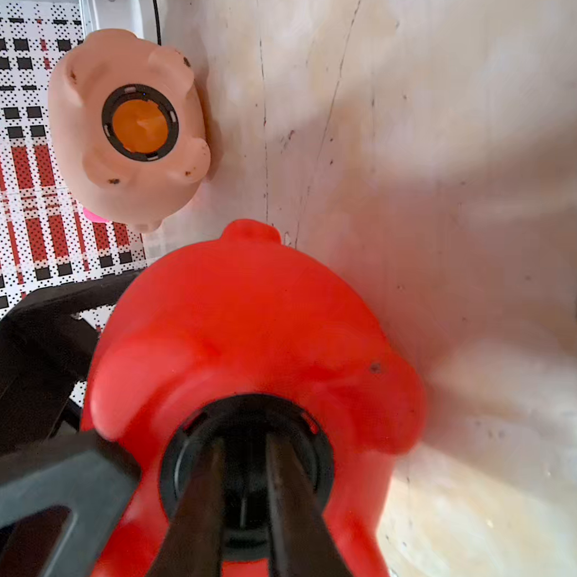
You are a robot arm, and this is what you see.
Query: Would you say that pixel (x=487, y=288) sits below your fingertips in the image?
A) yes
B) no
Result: B
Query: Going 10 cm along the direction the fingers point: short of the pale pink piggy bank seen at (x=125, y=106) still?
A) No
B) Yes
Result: B
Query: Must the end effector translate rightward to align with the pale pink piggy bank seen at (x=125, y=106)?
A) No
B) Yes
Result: A
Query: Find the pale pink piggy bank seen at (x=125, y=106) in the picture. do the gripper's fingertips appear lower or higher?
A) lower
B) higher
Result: A
